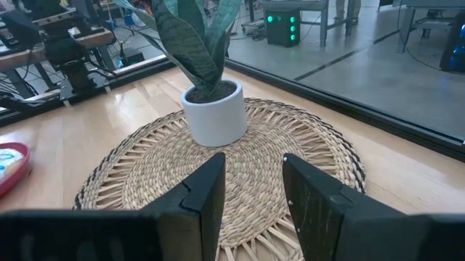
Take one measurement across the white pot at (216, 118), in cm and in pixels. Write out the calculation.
True size ≈ 9.1 cm
Edge pixels: (187, 121), (244, 108)
Size in the image = √((244 − 187)² + (121 − 108)²) = 58 px
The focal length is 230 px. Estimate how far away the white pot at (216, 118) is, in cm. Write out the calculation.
Distance from the camera = focal length × true size / size in the image = 230 × 9.1 / 58 = 36.1 cm
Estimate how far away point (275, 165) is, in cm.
31.2
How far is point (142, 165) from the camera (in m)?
0.360
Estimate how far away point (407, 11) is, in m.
2.240
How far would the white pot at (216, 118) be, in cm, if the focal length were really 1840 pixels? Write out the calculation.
Distance from the camera = focal length × true size / size in the image = 1840 × 9.1 / 58 = 288.7 cm
